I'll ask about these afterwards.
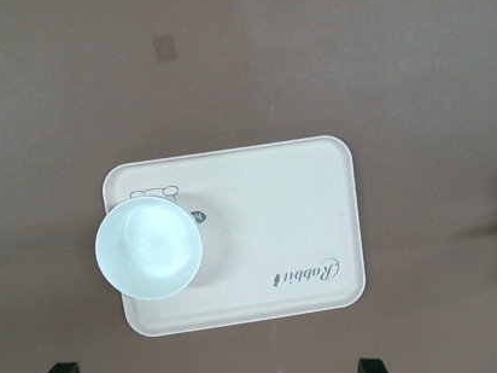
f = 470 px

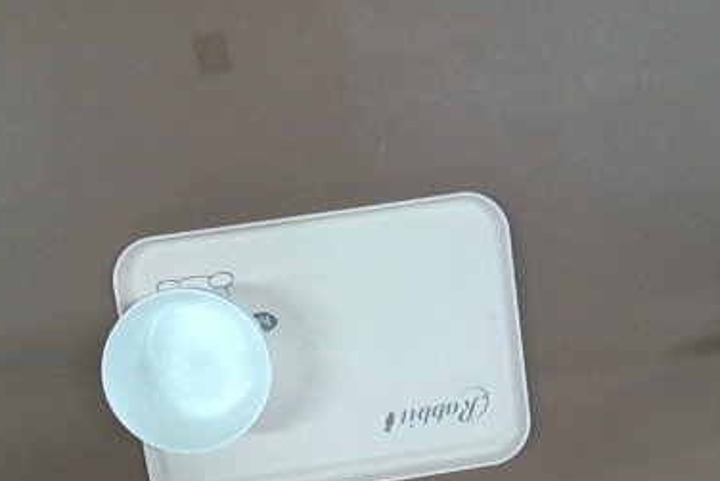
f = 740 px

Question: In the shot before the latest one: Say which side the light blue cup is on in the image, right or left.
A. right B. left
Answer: B

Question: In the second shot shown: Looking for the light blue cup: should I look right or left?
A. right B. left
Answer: B

